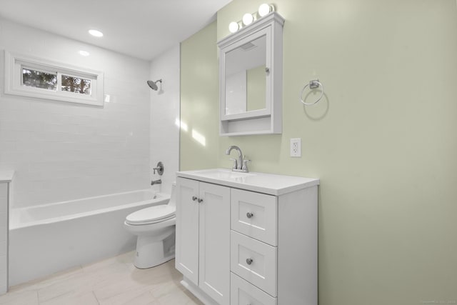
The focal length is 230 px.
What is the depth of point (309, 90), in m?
1.468
